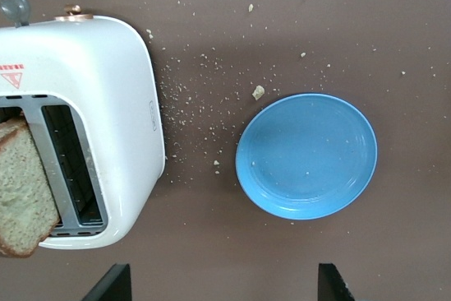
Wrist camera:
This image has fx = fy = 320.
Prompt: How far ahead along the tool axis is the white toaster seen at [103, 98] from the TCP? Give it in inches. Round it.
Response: 5 in

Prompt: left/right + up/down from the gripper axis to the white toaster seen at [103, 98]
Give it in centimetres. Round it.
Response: 11 cm left; 10 cm up

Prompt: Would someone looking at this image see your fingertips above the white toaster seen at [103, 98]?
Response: no

